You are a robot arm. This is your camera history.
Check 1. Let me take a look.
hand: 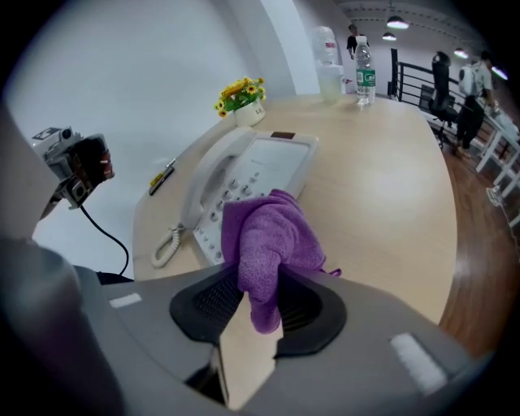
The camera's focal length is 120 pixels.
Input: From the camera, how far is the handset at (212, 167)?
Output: approx. 16.9 centimeters
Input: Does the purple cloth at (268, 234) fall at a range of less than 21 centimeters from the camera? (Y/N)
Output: Y
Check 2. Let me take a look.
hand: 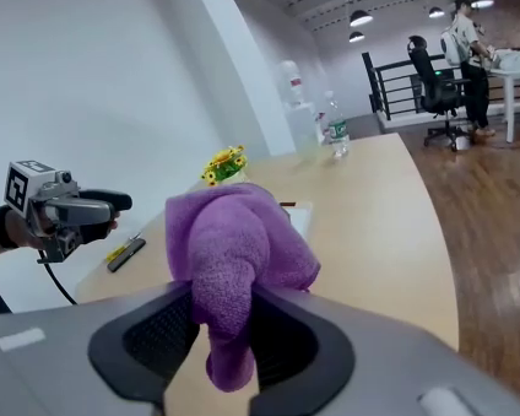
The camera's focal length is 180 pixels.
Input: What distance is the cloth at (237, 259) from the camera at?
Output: approx. 10.0 centimeters
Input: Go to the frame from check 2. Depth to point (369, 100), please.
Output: approx. 455.7 centimeters
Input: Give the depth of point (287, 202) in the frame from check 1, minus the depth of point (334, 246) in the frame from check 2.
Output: -23.1 centimeters
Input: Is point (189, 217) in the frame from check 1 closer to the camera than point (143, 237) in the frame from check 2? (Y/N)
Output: Y
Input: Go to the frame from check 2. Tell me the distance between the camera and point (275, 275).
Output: approx. 11.9 centimeters
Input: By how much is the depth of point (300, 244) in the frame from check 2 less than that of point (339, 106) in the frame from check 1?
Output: 17.2 centimeters
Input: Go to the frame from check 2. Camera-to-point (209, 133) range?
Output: approx. 116.4 centimeters
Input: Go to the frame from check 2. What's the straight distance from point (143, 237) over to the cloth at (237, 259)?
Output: approx. 73.9 centimeters
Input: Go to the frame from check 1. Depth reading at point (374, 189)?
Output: approx. 13.3 centimeters
